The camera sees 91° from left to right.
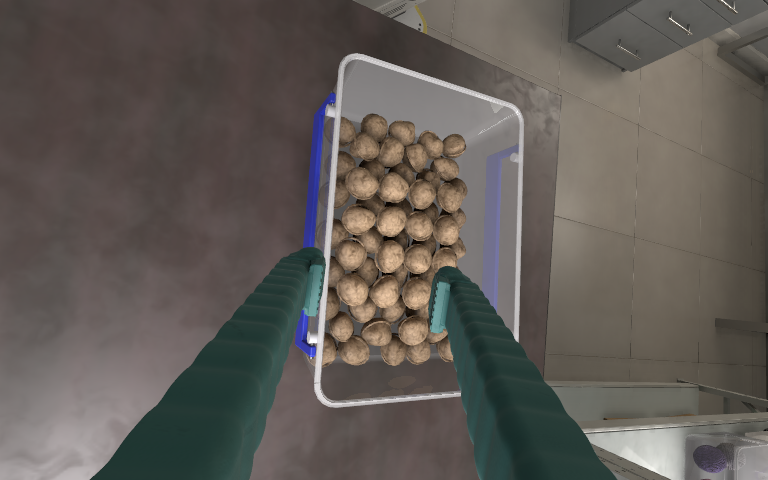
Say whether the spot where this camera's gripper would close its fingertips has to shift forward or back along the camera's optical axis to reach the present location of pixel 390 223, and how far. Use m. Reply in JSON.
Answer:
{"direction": "forward", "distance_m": 0.139}

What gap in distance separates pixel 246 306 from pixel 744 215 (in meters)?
3.29

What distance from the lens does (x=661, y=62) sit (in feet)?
7.04

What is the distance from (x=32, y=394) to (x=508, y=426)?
42.5 cm

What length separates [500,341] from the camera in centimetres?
16.4

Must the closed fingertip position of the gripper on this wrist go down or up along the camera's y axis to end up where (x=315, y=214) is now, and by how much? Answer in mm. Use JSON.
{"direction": "up", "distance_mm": 64}

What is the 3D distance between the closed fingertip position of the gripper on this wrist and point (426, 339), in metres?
0.20

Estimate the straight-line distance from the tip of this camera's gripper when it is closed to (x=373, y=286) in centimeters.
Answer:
14.0

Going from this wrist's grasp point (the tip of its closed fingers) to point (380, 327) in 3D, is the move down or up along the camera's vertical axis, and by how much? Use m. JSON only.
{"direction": "down", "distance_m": 0.065}

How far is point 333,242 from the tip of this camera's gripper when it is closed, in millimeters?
145

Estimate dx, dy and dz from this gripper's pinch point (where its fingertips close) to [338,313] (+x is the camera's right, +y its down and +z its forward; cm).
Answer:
(-4.7, 4.7, 13.7)

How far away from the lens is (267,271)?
429mm

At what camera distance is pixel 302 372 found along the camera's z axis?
17.25 inches

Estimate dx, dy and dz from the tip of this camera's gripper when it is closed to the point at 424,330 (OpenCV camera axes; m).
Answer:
(0.054, 0.070, 0.153)

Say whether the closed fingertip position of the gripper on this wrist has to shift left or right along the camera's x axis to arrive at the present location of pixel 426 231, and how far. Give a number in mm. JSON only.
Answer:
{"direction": "right", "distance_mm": 57}

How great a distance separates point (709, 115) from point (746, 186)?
569 millimetres

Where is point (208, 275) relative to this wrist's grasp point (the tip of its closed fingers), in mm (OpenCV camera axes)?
(-181, 0, 102)

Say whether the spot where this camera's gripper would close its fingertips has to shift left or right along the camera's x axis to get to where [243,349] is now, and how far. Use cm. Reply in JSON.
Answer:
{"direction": "left", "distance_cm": 3.9}

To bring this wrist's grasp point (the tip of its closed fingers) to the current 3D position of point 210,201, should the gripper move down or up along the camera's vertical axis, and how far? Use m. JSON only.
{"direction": "up", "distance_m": 0.079}

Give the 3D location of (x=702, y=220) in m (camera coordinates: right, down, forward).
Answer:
(1.860, -0.114, 2.220)
